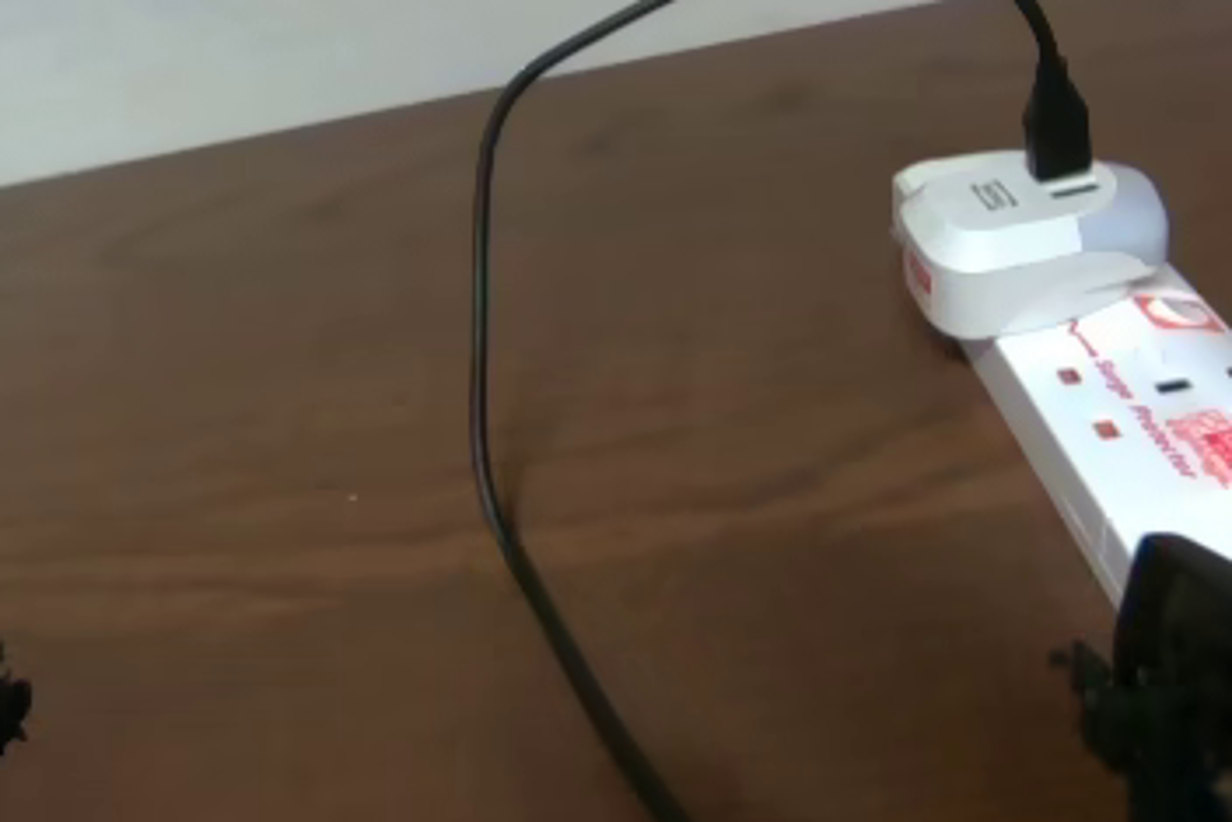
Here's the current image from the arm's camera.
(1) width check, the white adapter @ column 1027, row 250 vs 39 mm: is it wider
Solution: yes
